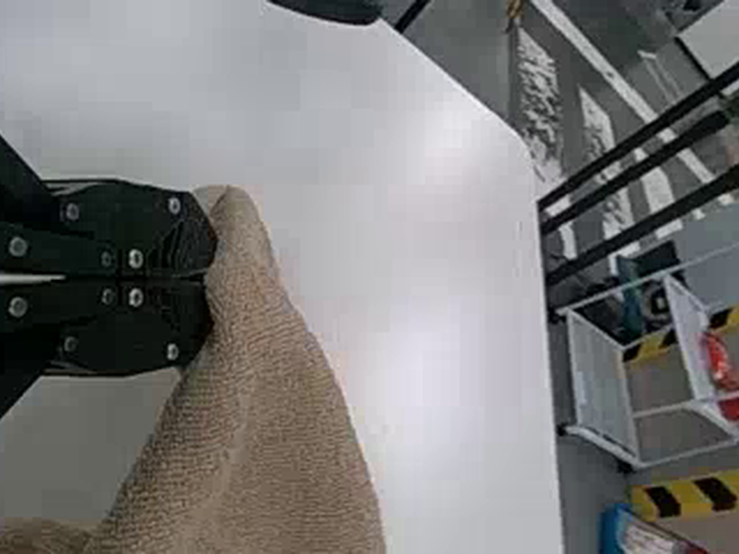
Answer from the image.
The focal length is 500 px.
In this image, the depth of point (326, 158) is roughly 437 mm.
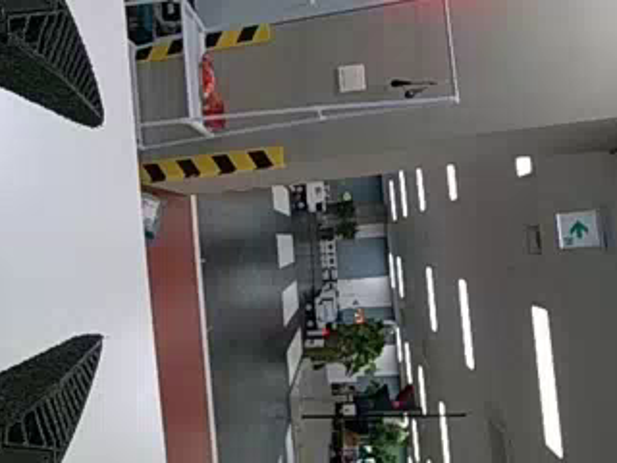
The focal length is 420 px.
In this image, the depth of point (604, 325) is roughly 2944 mm.
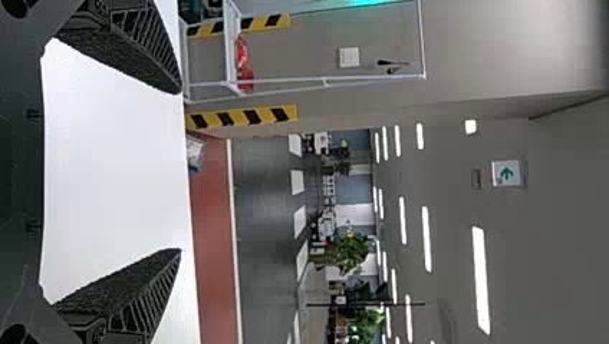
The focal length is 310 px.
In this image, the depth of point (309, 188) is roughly 8986 mm.
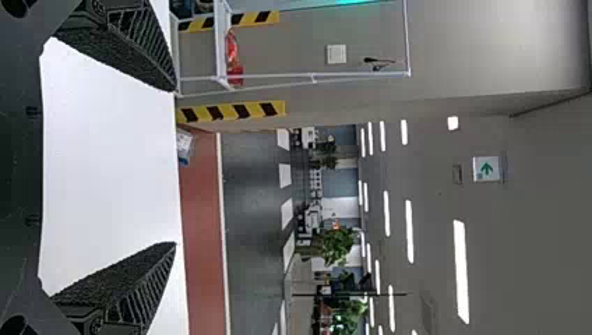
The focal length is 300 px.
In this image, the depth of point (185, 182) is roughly 2315 mm.
